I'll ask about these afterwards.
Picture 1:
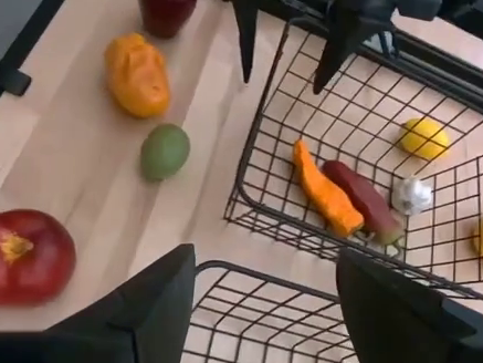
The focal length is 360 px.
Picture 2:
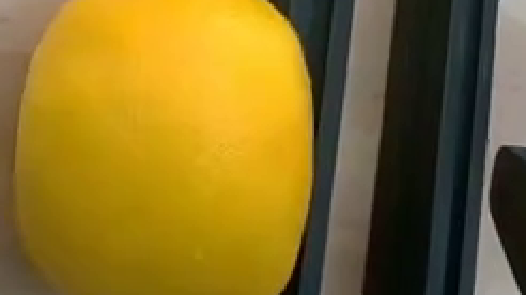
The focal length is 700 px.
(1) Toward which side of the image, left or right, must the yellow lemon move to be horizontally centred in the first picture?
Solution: Left
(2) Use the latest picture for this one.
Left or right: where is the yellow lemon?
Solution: Left
